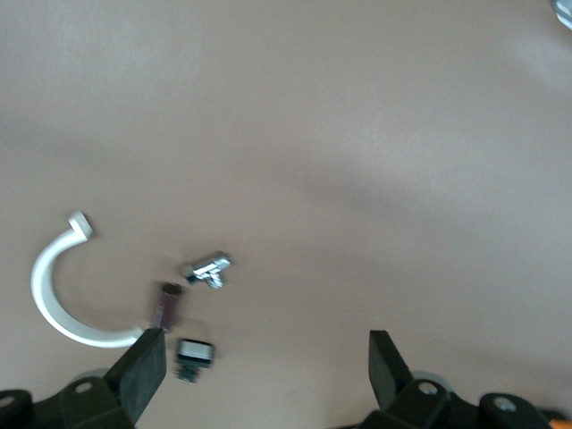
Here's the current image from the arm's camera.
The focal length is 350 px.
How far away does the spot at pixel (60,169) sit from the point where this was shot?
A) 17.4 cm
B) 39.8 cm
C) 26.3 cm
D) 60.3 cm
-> B
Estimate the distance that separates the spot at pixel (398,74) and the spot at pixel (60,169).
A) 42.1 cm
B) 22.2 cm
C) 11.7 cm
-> A
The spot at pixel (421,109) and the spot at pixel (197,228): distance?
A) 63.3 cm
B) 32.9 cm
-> B
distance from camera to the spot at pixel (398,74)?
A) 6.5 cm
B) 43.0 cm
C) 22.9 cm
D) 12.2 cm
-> B
